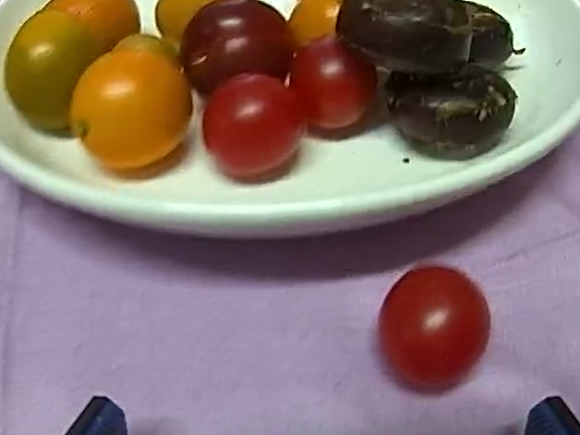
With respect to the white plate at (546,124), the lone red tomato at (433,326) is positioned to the left in the frame.
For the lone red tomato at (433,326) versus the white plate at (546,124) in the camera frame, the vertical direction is down.
